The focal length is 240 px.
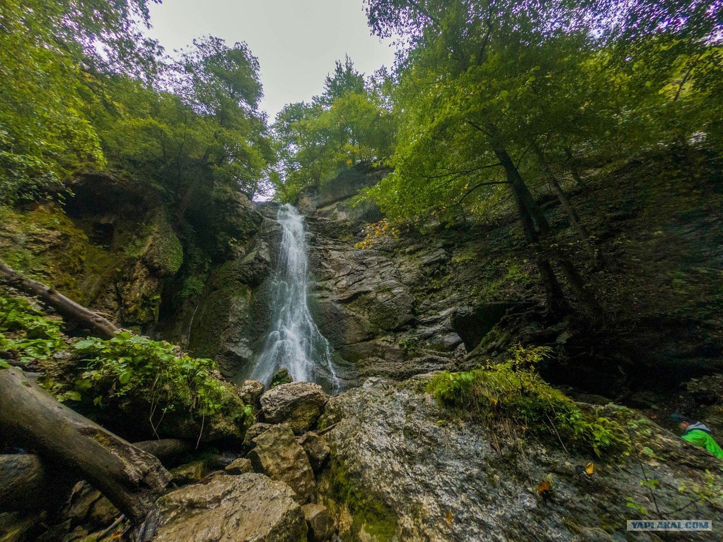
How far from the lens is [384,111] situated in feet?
59.5

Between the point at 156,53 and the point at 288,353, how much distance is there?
14.8 meters

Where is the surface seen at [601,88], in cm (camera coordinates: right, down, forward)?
(509, -388, 516)

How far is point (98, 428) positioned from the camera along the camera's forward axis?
2408 mm

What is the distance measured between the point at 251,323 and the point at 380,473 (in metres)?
10.7

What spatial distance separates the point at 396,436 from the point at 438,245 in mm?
9302

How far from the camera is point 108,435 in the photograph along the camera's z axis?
8.00 feet

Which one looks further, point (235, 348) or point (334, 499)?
point (235, 348)

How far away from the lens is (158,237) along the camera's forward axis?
11500 millimetres

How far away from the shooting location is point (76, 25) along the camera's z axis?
8289 mm

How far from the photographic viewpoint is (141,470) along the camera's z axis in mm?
2391

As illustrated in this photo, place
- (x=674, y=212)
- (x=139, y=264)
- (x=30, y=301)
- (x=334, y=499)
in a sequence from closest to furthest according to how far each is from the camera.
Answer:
(x=334, y=499)
(x=30, y=301)
(x=674, y=212)
(x=139, y=264)

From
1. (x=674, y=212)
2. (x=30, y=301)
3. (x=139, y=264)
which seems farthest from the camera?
(x=139, y=264)

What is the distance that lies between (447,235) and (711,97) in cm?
731

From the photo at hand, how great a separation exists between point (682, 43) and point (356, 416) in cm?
932

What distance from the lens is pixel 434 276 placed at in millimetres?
10125

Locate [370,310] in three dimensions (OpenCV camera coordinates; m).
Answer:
(0.38, 1.64, 10.02)

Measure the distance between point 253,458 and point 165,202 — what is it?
14.6 m

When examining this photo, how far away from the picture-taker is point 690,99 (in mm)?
4926

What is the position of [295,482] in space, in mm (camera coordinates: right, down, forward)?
(-799, 2545, 2928)

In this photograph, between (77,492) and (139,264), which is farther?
(139,264)

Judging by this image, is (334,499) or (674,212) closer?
(334,499)

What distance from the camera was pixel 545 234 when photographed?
569cm
